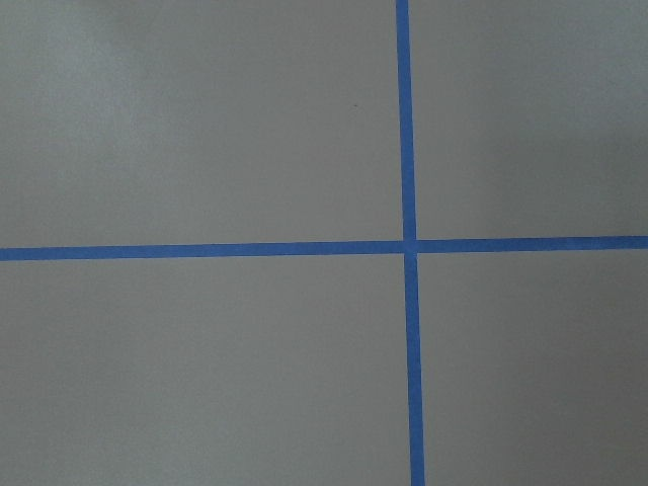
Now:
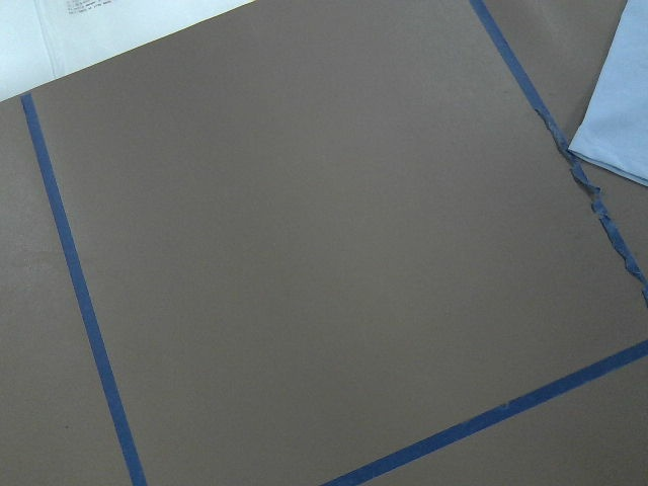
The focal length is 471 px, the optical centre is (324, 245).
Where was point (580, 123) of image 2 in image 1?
out of view
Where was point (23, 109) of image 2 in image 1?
out of view
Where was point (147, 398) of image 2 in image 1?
[433, 107]
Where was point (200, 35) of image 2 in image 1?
out of view
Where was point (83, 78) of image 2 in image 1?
out of view
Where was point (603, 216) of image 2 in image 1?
out of view
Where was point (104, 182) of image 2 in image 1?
out of view
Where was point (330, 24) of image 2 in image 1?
out of view
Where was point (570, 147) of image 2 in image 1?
out of view
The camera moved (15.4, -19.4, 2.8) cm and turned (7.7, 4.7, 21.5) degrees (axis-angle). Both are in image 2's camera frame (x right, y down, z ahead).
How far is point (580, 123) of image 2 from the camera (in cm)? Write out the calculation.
Same point in image 1: out of view, so can't triangulate
Depth ≈ 39.0 cm
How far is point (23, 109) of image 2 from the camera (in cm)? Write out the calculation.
Same point in image 1: out of view, so can't triangulate
Depth ≈ 42.1 cm
